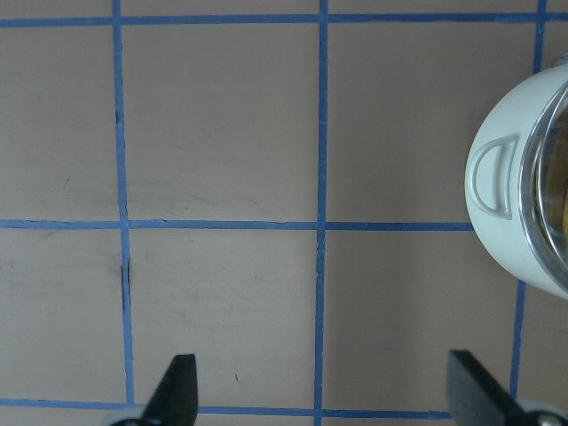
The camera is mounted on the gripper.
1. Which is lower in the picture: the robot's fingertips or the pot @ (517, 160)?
the robot's fingertips
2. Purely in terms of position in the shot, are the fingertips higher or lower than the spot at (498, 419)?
higher
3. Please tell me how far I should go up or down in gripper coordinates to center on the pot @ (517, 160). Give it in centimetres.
up 8.3 centimeters
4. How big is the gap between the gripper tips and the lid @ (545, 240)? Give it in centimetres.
roughly 28.0 centimeters
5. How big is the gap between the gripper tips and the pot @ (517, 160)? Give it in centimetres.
roughly 28.0 centimeters
